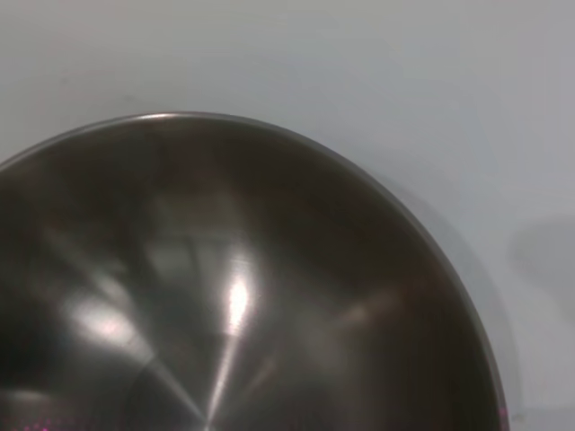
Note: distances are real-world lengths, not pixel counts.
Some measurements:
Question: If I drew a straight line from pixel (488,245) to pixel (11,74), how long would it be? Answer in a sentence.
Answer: Pixel (488,245) and pixel (11,74) are 0.286 metres apart.

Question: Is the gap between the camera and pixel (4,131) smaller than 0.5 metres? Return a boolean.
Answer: true

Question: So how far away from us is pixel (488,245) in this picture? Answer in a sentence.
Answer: The distance from the camera to pixel (488,245) is 0.268 metres.

